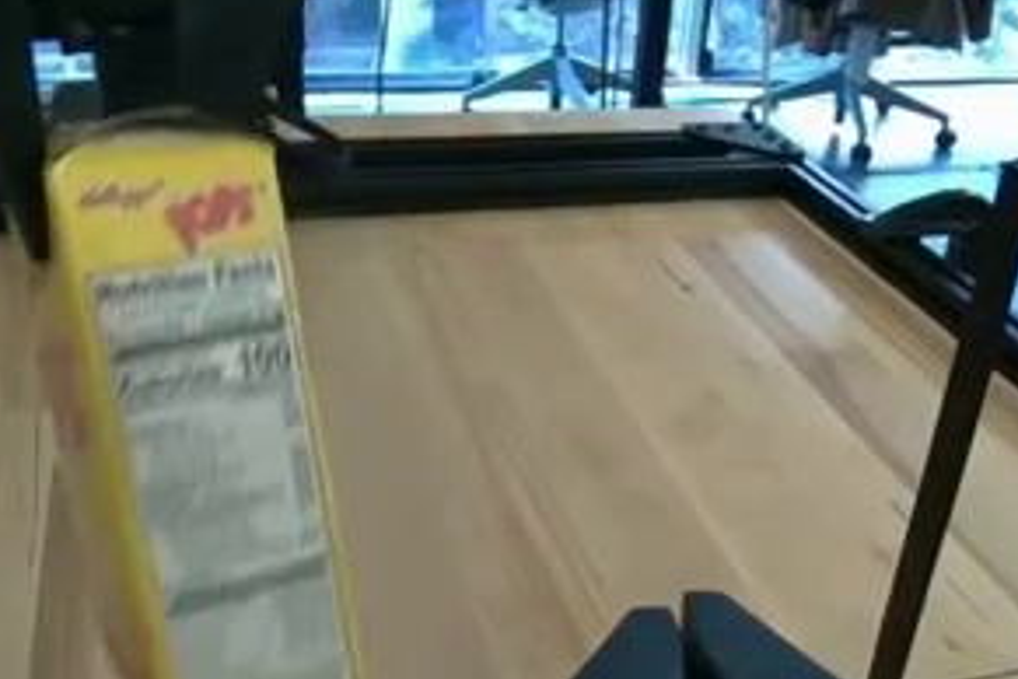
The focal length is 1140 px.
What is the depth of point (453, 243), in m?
0.612
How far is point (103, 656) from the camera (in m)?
0.334
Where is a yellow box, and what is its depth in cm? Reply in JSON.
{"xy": [180, 393], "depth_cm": 21.9}
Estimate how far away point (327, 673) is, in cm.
24.7
